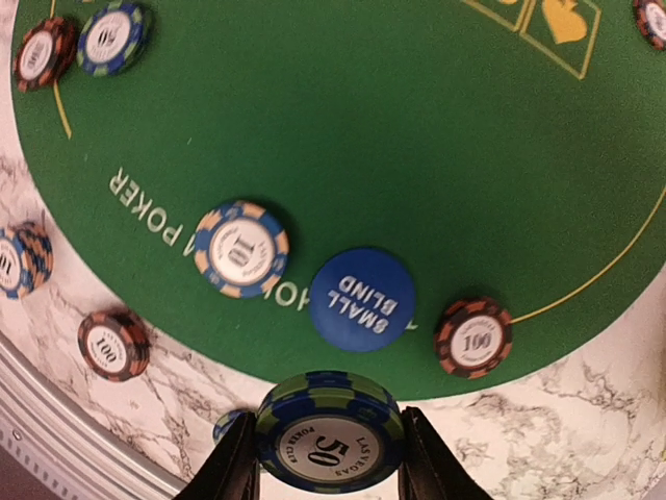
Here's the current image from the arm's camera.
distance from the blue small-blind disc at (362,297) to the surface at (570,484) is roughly 24.3 centimeters
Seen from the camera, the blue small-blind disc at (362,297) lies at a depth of 15.8 centimeters.
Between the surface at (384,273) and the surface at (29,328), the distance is 22.0 centimeters.
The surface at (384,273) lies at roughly 15.7 centimeters from the camera.
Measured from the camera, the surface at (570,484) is 19.2 centimeters away.
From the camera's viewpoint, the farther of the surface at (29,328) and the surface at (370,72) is the surface at (29,328).
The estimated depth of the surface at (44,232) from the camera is 16.1 centimeters.
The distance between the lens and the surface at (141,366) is 16.4 centimeters.
